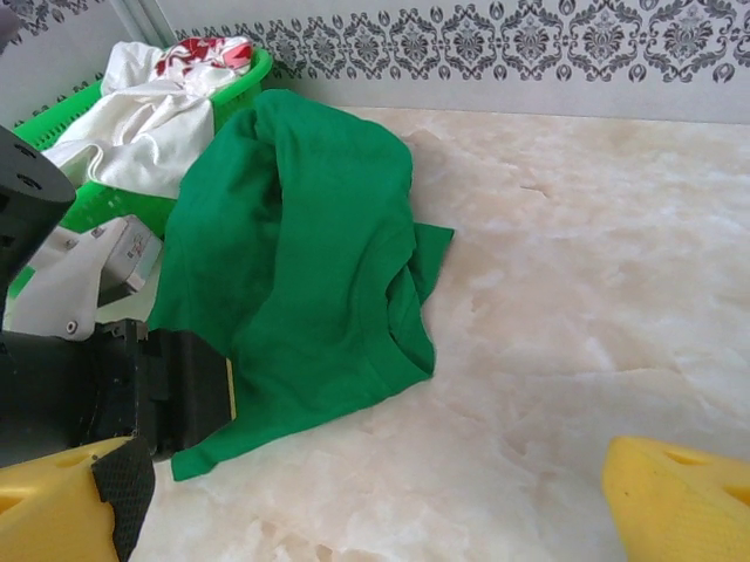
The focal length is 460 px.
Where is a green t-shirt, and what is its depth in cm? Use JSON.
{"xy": [300, 266], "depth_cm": 30.9}
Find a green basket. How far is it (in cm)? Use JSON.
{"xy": [100, 204], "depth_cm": 38.8}
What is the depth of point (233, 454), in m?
0.281
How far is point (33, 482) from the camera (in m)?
0.072
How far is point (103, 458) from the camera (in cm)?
8.0
